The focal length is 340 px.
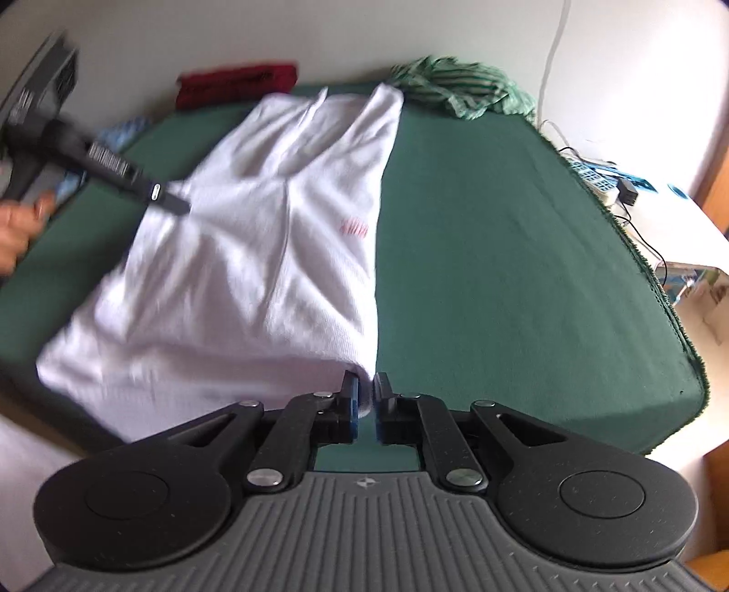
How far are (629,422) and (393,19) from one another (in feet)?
2.775

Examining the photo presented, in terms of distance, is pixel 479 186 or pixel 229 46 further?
pixel 229 46

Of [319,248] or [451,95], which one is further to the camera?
[451,95]

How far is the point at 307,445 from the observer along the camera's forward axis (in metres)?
0.072

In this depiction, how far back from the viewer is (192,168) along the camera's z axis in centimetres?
39.4

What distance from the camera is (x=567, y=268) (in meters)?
0.259

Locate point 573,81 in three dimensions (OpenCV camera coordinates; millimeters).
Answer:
(557, -576, 630)

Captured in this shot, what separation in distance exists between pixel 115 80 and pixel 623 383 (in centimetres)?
122.6

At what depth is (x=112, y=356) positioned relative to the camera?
163mm

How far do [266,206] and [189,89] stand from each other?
1.940ft

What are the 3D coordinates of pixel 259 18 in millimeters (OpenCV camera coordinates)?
(-250, -665, 568)

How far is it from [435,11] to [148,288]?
809mm

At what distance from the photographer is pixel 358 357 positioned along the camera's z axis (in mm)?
155

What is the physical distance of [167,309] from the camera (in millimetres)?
188

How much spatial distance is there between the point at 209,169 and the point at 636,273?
476mm

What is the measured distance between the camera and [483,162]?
391 mm

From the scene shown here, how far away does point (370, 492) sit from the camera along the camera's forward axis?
0.055m

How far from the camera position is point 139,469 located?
0.170 ft

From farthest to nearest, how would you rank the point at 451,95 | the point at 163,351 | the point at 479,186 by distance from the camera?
1. the point at 451,95
2. the point at 479,186
3. the point at 163,351

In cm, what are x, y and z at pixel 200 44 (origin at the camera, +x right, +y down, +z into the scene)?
(-41.6, -64.2, 60.0)

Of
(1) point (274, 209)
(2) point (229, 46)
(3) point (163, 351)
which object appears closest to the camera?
(3) point (163, 351)

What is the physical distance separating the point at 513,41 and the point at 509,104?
26.0 centimetres

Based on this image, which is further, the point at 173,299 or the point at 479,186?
the point at 479,186
